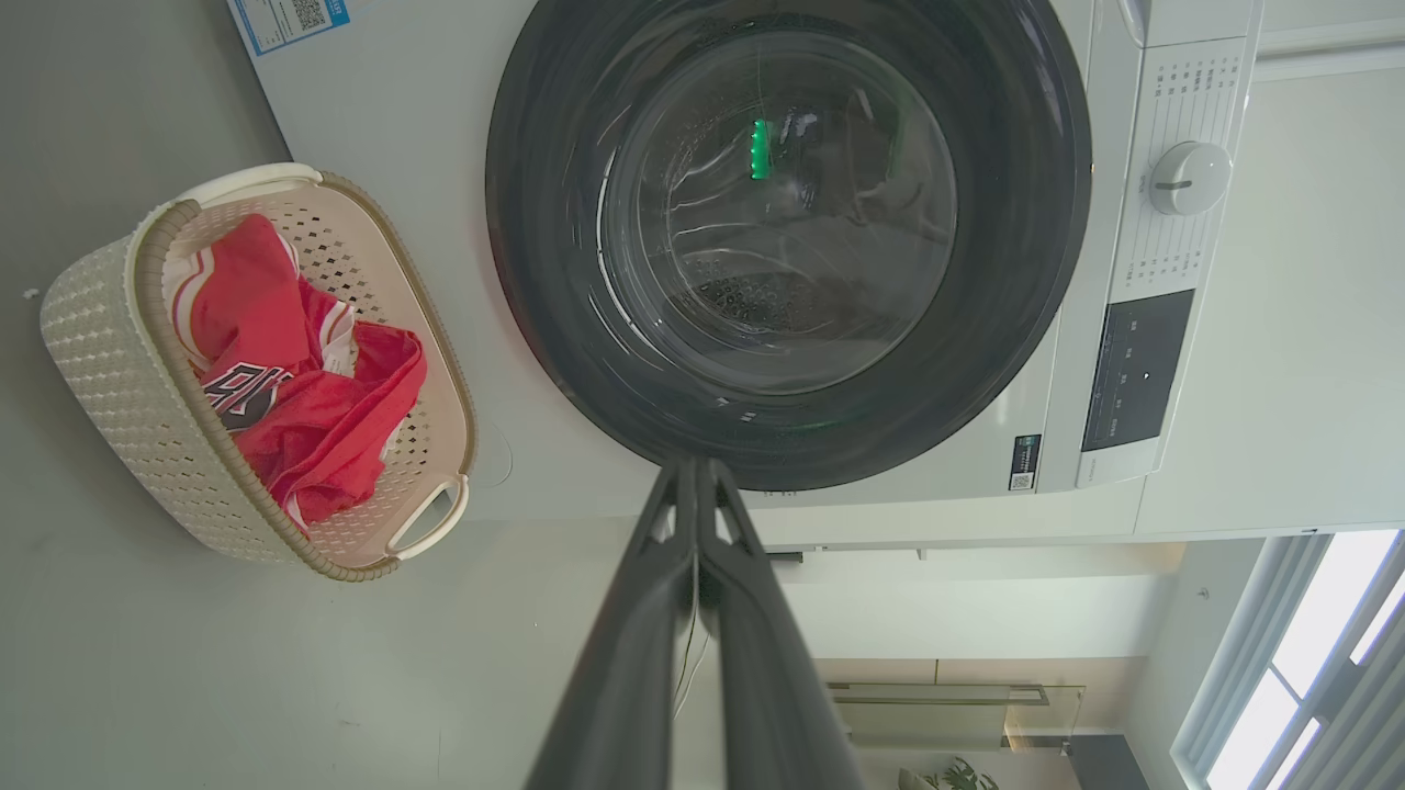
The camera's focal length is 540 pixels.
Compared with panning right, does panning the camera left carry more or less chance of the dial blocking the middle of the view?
Less
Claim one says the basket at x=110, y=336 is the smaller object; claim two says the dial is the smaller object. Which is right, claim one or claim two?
Claim two
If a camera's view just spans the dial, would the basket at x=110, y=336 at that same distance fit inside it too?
No
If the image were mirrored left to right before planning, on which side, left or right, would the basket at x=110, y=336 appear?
Right
